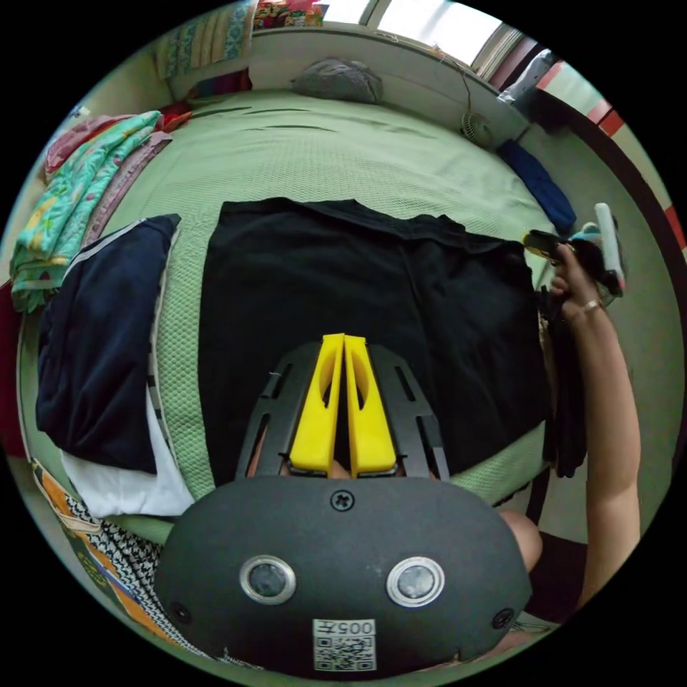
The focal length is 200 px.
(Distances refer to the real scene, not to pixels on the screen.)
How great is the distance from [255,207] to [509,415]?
1.568ft

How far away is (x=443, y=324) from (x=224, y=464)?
0.292m

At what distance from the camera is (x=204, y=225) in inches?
7.93

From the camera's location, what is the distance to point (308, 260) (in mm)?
214

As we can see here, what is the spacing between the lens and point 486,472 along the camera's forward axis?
0.215 m

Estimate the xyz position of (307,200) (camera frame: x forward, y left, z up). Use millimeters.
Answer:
(238, 56, 210)

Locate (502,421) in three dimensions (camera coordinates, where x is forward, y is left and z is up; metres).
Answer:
(0.238, -0.238, -0.112)

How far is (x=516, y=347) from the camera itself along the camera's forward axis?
0.842 ft

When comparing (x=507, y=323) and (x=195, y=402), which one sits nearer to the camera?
(x=195, y=402)

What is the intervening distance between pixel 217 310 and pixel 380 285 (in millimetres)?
181

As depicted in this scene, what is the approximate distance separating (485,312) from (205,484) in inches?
16.67

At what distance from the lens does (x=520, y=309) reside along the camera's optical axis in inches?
10.29

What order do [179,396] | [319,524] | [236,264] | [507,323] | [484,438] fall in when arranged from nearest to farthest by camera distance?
[319,524] → [179,396] → [236,264] → [484,438] → [507,323]

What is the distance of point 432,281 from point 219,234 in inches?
10.88

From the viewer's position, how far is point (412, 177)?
31.4 cm

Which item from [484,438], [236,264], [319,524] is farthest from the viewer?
[484,438]

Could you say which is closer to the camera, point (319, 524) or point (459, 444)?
point (319, 524)

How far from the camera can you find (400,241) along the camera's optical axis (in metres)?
0.240

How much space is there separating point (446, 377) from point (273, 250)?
0.815 feet

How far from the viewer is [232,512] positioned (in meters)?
0.040

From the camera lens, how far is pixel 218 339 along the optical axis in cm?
17.3

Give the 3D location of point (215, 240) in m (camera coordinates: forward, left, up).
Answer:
(0.187, 0.156, 0.127)

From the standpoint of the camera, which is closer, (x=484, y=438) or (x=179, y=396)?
(x=179, y=396)
